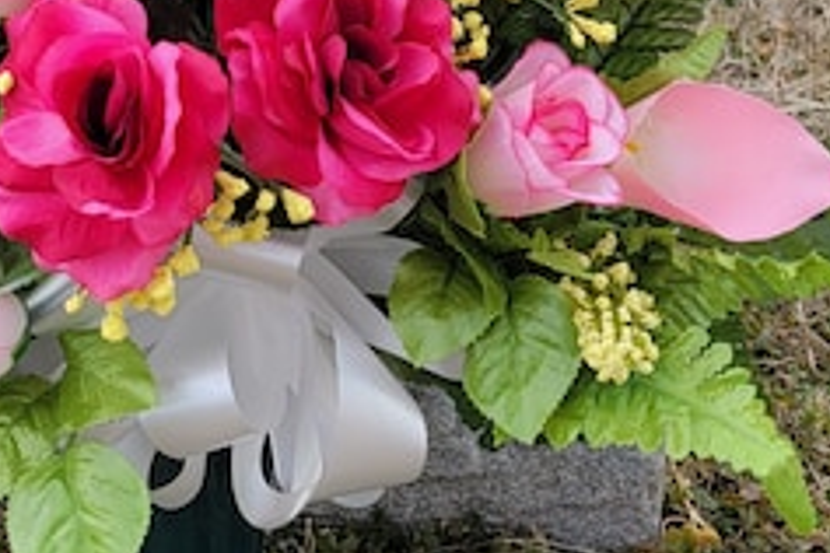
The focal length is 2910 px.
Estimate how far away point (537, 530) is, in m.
1.395
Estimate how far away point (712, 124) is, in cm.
102.4
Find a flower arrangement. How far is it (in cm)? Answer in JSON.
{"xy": [211, 19], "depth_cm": 100.6}
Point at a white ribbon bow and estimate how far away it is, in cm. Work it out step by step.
Pixel: (281, 376)
Opposite edges: (180, 505), (372, 218)
Span in pixels = √((372 − 180)² + (505 − 218)²) = 345 px
Actual span ≈ 12.7 cm
Depth = focal length × actual span / span in pixels = 2910 × 12.7 / 345 = 107.1 cm
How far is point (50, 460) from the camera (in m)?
0.992
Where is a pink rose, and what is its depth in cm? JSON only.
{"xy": [103, 138], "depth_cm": 93.4}
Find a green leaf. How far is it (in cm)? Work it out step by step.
Pixel: (691, 418)
Opposite edges: (579, 379), (800, 463)
Span in pixels = √((800 − 579)² + (463 − 379)²) = 236 px
Actual span ≈ 8.1 cm
Depth = focal length × actual span / span in pixels = 2910 × 8.1 / 236 = 99.9 cm
